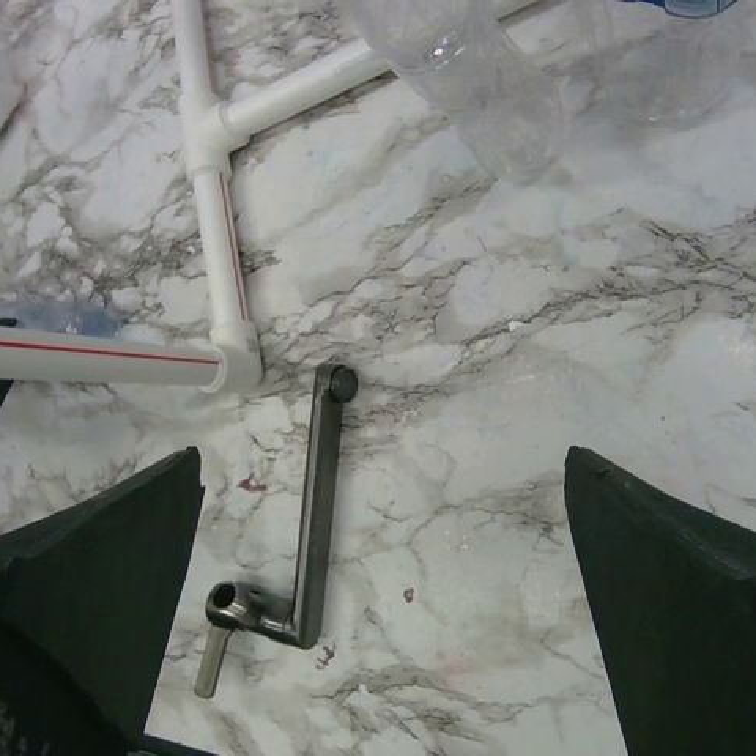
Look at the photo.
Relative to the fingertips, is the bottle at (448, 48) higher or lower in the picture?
Higher.
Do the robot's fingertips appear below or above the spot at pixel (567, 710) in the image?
Above.
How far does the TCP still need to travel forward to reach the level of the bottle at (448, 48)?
18.2 cm.
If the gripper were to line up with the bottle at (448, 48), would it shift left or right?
Right.
